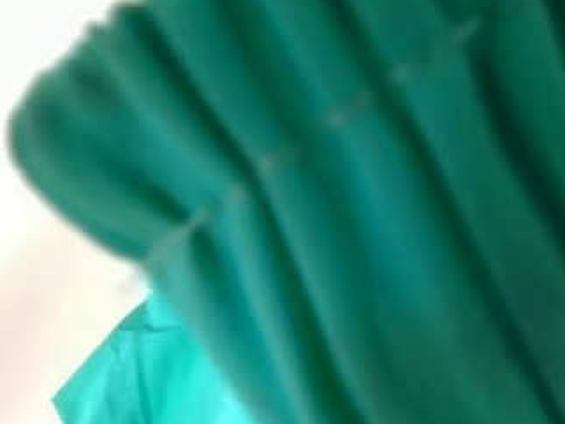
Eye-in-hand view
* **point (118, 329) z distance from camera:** 17 cm.
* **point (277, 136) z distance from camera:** 5 cm.
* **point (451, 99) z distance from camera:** 5 cm.
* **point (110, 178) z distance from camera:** 5 cm.
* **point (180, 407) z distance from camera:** 14 cm.
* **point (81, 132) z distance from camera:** 5 cm.
